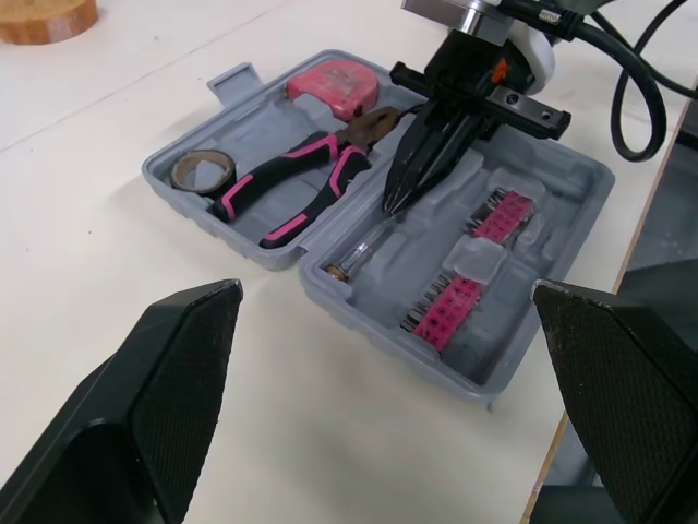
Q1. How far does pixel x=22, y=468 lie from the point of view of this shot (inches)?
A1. 2.1 in

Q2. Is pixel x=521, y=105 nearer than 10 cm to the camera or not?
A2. no

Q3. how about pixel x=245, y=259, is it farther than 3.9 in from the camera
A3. yes

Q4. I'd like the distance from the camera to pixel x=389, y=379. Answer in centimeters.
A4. 21.1 cm

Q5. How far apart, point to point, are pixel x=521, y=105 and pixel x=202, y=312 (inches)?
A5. 8.1 in

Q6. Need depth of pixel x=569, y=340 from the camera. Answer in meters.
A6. 0.088 m

